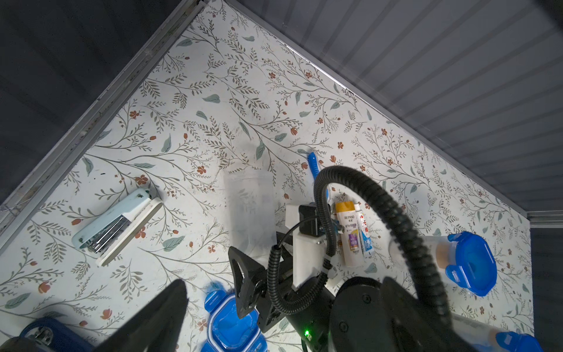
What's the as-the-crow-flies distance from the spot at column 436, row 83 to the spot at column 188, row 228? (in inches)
23.1 in
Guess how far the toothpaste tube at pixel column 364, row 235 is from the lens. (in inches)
16.4 in
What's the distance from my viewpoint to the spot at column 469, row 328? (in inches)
14.7 in
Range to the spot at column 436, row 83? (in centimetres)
44.4 cm
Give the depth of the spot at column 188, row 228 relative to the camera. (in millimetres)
323 mm
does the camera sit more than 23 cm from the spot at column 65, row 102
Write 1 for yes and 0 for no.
1
